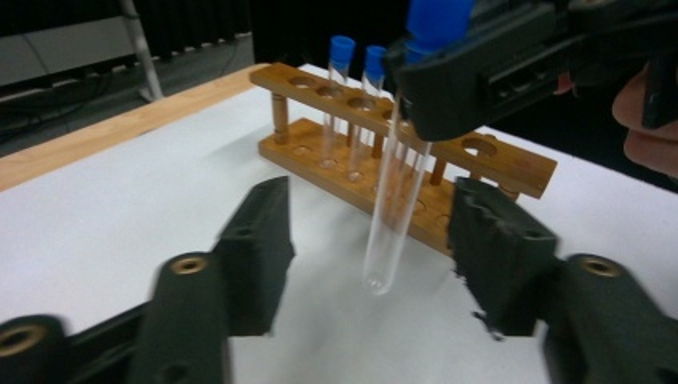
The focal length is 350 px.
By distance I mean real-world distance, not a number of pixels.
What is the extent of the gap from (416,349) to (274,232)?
16.1cm

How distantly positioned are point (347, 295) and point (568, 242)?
0.19m

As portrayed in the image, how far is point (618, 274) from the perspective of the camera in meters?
0.07

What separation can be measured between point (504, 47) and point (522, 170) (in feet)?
0.46

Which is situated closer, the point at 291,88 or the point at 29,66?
the point at 291,88

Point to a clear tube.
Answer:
(395, 199)

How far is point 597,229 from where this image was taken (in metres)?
0.29

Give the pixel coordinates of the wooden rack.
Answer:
[320,109]

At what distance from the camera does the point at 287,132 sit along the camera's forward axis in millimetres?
338

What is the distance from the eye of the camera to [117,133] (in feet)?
1.33

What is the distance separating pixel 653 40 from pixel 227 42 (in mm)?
2646

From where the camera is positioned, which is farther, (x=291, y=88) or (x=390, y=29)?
(x=390, y=29)

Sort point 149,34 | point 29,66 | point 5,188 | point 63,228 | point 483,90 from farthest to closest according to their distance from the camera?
point 149,34 → point 29,66 → point 5,188 → point 63,228 → point 483,90

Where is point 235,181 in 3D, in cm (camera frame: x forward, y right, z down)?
(31.8, -9.5, -1.0)

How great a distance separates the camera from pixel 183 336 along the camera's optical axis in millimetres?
53

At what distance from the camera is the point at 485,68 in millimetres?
88

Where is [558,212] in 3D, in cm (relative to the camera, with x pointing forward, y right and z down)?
(30.6, 19.5, 1.7)

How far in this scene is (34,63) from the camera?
1.30 metres

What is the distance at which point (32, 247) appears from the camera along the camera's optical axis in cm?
25.3
